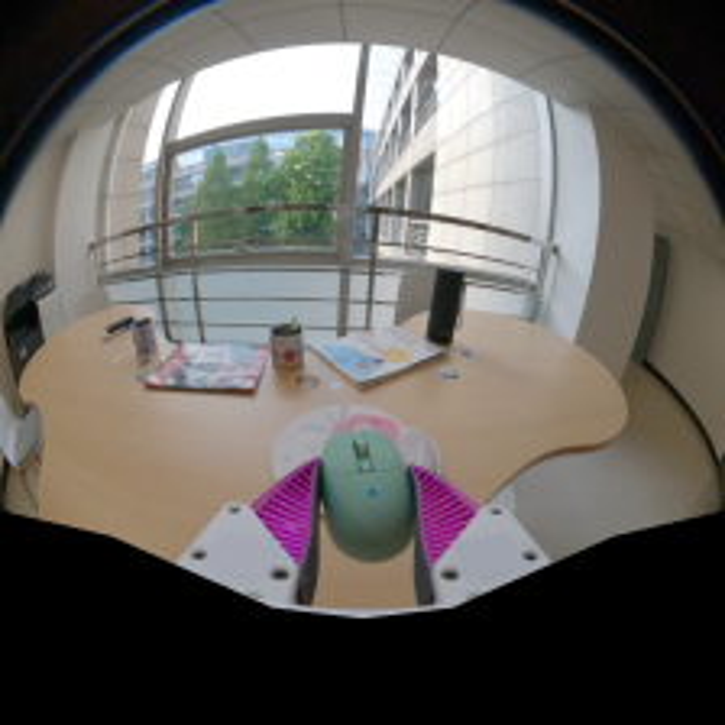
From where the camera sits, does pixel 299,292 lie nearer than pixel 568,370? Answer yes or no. No.
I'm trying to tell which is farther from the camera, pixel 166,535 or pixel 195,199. pixel 195,199
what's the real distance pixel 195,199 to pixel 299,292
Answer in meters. 1.1
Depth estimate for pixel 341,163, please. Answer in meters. 1.5
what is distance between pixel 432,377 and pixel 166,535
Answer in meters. 0.6
